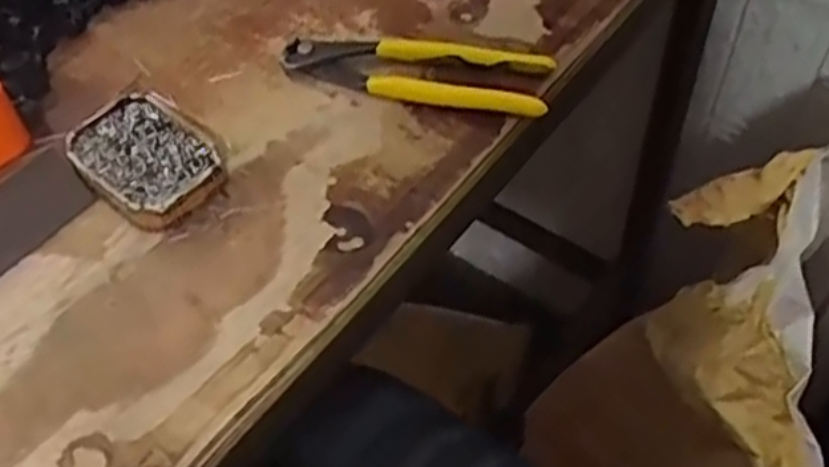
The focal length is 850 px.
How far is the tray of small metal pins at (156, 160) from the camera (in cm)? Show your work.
Edge pixels: (100, 108), (197, 206)
Physical size across the view ≈ 7.9 cm
Size in pixels = √((197 - 100)² + (206 - 108)²) = 138 px
Distance from the camera = focal length × physical size / size in pixels = 850 × 7.9 / 138 = 48.7 cm
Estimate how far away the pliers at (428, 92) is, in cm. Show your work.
Edge pixels: (283, 66), (542, 99)
Physical size across the view ≈ 16.1 cm
Size in pixels = √((542 - 283)² + (99 - 66)²) = 261 px
Distance from the camera = focal length × physical size / size in pixels = 850 × 16.1 / 261 = 52.4 cm
